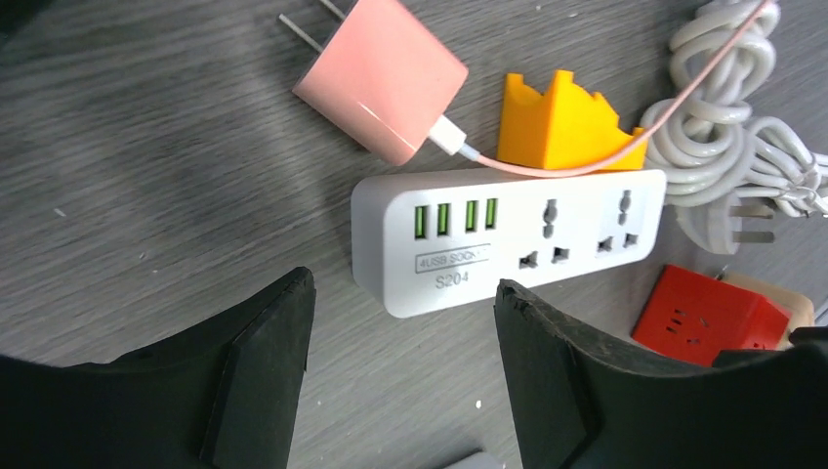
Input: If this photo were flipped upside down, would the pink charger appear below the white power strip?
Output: yes
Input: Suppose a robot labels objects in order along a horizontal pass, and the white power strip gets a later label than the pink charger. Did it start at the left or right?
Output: left
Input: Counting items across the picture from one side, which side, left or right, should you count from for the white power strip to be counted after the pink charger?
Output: left
